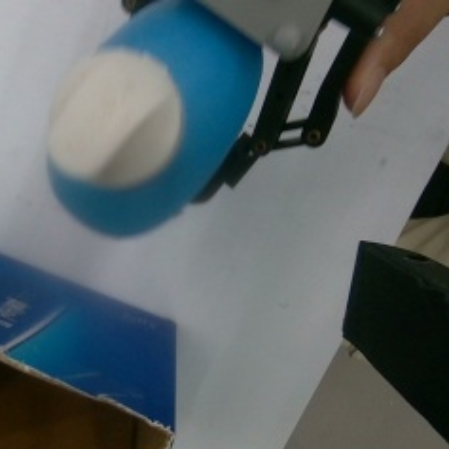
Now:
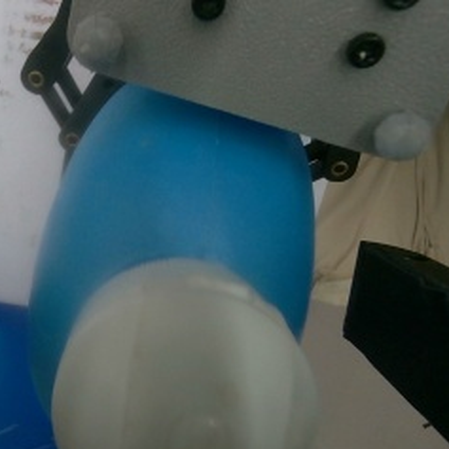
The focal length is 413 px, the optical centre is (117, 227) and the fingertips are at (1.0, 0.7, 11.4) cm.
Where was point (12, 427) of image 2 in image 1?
[96, 373]
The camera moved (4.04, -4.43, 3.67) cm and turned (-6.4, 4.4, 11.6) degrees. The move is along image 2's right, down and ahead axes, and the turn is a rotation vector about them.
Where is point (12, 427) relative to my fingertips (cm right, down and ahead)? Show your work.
Match in image 1: (96, 373)
Lens distortion: small
Without the rotation = (96, 373) rotated by (6.4, -4.4, -11.6) degrees = (90, 328)
Parallax in y = 328 − 427 = -99 px
Pixels from centre = 328 − 227 = 101 px
Depth = (focal length × move down − pixels from centre × move ahead) ÷ parallax = (413 × (-4.43) − 101 × 3.67) ÷ (-99) = (-1829.59 − 370.67) ÷ (-99) = -2200.26 ÷ (-99) = 22.2 cm
Right of the camera = (x − centre x) × depth ÷ focal length = (12 − 117) × 22.2 ÷ 413 = -5.6 cm
Down from the camera = (y − centre y) × depth ÷ focal length = (427 − 227) × 22.2 ÷ 413 = 10.8 cm
From the fingertips = (right, down, depth) − fingertips = (-5.6, 10.8, 22.2) − (1.0, 0.7, 11.4) = (-6.6, 10.1, 10.8) cm
Would the fingertips close on that exact spot? no
